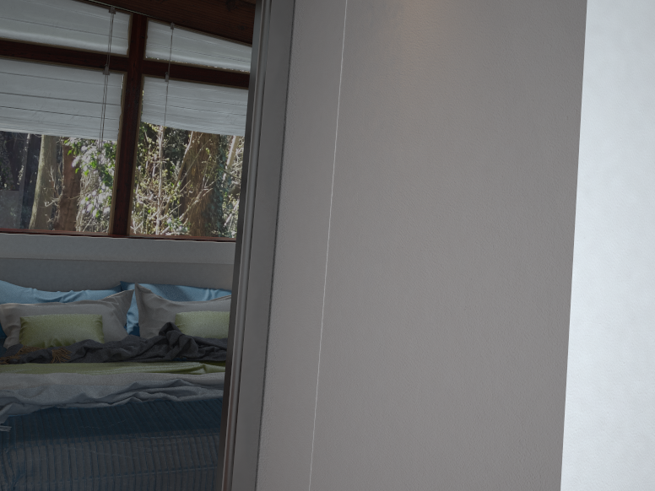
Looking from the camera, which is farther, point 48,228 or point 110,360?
point 48,228

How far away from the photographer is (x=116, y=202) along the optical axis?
534cm

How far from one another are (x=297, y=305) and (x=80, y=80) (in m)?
4.34

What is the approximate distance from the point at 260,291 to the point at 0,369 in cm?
269

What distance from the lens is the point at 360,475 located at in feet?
3.59

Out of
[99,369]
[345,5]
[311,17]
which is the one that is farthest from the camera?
[99,369]

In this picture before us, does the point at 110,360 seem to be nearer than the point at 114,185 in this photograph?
Yes

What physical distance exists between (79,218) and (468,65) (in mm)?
4780

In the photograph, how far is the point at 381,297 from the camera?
1.05 metres

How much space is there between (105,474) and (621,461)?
8.43ft

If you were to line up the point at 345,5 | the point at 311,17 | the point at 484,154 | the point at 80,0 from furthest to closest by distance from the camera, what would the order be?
the point at 80,0
the point at 311,17
the point at 345,5
the point at 484,154

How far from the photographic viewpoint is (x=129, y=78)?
5.27 meters

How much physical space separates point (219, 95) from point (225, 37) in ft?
1.51

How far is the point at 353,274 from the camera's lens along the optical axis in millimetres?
1135

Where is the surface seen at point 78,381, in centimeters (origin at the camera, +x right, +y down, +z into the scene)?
(-119, 64, 363)

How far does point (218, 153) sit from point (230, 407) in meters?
4.34

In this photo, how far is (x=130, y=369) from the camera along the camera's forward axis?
3.88 meters

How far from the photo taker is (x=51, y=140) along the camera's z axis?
510 cm

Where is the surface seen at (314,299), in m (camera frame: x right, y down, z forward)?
(-0.02, 0.09, 1.26)

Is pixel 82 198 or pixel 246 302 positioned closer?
pixel 246 302

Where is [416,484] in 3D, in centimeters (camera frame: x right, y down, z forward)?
(11, 29, 96)

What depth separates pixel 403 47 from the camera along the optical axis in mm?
1017

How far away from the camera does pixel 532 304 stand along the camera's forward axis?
77 cm
